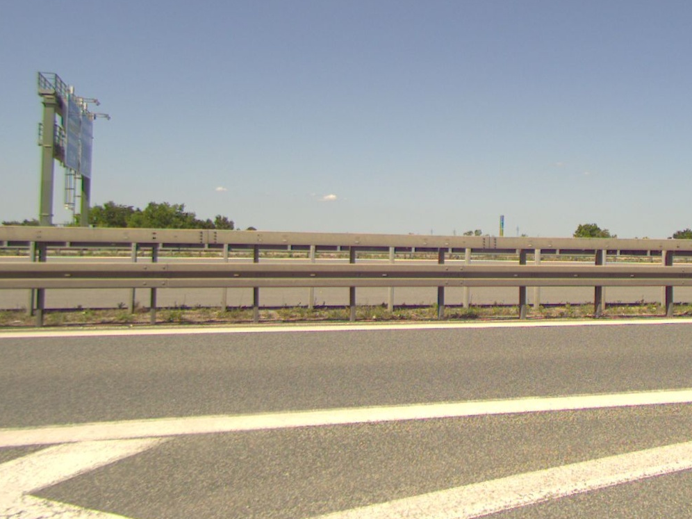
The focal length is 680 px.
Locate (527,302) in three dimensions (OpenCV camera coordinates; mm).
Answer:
(3271, 750, 12036)

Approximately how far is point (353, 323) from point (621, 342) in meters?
3.27

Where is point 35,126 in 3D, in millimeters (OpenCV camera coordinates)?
(-18451, -7772, 43779)

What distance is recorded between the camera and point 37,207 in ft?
143

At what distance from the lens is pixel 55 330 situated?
8166 mm

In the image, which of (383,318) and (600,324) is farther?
(383,318)

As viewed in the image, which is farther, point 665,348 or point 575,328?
point 575,328

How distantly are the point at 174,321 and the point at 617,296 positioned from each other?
9.26 m

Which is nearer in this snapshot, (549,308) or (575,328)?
(575,328)

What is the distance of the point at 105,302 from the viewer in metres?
12.2

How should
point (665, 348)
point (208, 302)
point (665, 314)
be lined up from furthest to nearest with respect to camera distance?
1. point (208, 302)
2. point (665, 314)
3. point (665, 348)

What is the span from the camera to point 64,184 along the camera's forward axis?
58.4m

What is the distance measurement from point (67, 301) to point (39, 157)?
34548mm

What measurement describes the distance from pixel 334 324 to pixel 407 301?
367 cm

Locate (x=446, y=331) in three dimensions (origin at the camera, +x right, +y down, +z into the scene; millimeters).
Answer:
(1211, 831, 8145)

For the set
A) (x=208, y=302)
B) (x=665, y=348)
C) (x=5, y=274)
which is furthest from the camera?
(x=208, y=302)

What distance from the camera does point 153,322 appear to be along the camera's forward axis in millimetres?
9198

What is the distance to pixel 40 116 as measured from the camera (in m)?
43.3

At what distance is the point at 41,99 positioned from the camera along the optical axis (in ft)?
142

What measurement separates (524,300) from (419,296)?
217 cm

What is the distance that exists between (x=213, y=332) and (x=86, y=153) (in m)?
51.4

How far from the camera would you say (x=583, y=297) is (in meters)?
12.8

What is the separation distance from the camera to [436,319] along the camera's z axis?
908 cm
